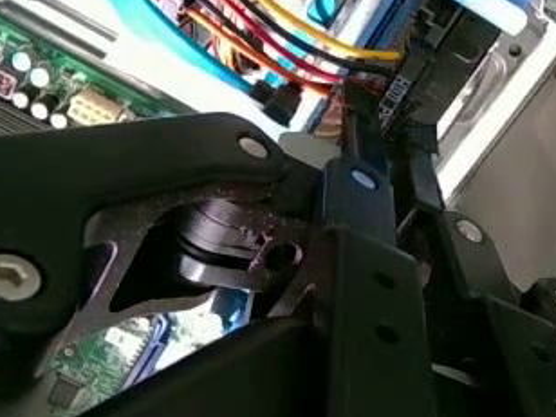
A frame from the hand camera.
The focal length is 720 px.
> Please tell me whether pixel 439,56 or pixel 417,280 is farther from the camera.
pixel 439,56
> Judging from the image, how far is pixel 74,240 from pixel 235,195?
0.034 meters
> Measure pixel 439,56 to pixel 403,280, straight line.
0.081 meters
> How far from pixel 65,170 is pixel 443,295?
0.059 meters
> Is pixel 235,195 farther from the camera than pixel 65,170?
yes
> Would you say pixel 74,240 lies more than 0.14 meters from where the camera is?
no
